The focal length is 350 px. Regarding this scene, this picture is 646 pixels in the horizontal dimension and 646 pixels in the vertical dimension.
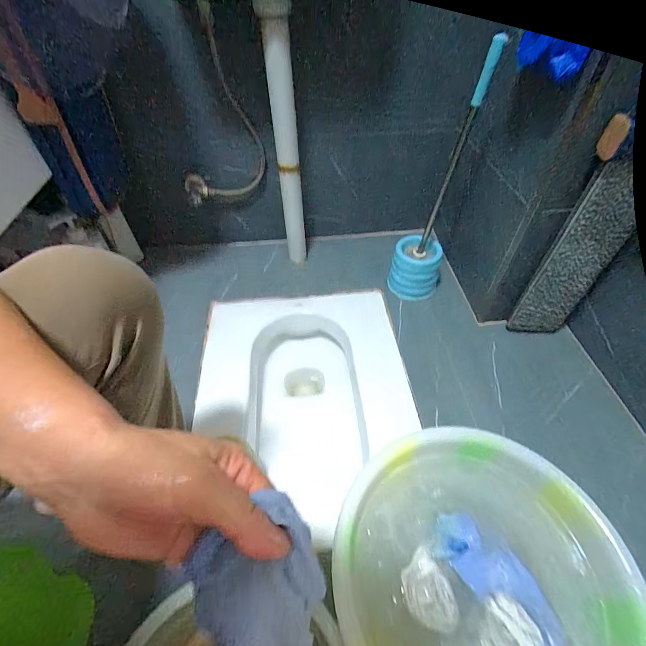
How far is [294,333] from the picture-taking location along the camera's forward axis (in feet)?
3.066

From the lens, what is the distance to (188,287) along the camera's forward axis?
0.801 m

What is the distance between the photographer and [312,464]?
1044 millimetres

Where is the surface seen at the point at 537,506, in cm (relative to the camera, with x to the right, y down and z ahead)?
(30.7, 26.3, 49.7)

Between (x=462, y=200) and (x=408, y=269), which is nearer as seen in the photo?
(x=462, y=200)

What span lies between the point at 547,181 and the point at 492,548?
613mm

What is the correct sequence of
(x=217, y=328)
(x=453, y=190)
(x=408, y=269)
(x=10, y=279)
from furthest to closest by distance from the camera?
1. (x=217, y=328)
2. (x=408, y=269)
3. (x=453, y=190)
4. (x=10, y=279)

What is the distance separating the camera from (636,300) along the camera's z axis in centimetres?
65.6

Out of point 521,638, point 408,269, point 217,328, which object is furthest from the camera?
point 217,328

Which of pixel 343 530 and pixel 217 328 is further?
pixel 217 328

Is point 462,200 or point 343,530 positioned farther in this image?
point 462,200

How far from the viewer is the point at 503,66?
52.5cm

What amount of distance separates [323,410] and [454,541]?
57.5cm

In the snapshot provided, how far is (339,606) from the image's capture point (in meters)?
0.429

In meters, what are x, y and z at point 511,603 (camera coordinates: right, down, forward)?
(0.234, 0.349, 0.431)

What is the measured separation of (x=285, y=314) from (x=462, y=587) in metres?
0.642

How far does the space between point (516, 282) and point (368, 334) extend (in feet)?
1.240

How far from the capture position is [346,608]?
428 mm

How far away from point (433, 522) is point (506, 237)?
564 mm

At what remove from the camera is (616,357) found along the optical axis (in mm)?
694

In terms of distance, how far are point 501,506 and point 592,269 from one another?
458mm

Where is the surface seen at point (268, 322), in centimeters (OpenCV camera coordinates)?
(-14.5, -0.2, 91.9)

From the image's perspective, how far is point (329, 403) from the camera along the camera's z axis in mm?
1014
